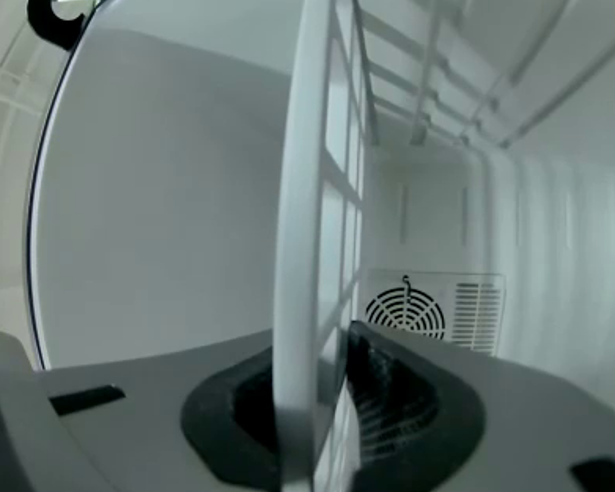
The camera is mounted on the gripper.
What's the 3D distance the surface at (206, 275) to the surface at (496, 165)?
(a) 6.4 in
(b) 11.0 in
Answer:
b
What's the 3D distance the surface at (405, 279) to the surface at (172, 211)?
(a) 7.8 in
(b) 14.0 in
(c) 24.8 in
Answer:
a
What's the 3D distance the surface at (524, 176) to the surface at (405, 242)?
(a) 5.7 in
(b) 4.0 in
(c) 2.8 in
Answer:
a
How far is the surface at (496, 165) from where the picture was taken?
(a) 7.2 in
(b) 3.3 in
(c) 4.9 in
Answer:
a
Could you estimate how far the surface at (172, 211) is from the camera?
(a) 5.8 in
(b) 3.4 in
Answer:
a
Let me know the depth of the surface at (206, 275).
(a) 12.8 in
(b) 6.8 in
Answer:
b
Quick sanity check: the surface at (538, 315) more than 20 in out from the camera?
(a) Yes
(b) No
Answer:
b
